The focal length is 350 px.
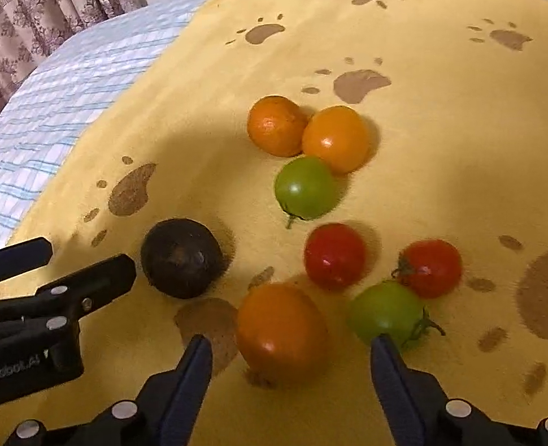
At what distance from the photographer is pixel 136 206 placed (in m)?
0.210

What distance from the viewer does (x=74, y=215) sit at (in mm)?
226

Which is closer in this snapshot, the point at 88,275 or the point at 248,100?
the point at 88,275

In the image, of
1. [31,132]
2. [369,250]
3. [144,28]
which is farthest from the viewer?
[144,28]

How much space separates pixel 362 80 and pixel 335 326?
17.4cm

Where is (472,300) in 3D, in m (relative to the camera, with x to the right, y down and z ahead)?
(0.082, 0.031, 0.124)

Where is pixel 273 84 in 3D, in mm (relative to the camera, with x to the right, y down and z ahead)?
(-1, -106, 252)

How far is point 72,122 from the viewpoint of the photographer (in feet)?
1.159

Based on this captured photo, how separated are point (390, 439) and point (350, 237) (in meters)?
0.081

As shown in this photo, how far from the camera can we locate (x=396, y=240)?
0.496 feet

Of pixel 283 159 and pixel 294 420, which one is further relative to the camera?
pixel 283 159

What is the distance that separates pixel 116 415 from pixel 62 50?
0.782 meters

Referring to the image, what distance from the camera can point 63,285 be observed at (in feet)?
0.378

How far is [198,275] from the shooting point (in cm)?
15.8

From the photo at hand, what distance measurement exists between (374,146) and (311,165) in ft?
0.163

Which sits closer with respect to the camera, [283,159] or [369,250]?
[369,250]

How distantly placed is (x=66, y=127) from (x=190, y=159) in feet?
0.803

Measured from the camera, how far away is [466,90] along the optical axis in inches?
7.70

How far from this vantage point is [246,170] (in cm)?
20.1

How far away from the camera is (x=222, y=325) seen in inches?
5.96

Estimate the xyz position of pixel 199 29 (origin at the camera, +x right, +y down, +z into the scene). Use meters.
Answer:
(-0.093, -0.240, 0.375)

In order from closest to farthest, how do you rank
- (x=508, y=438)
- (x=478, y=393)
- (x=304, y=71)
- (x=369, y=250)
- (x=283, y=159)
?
1. (x=508, y=438)
2. (x=478, y=393)
3. (x=369, y=250)
4. (x=283, y=159)
5. (x=304, y=71)

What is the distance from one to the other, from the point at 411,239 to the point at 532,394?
87 millimetres
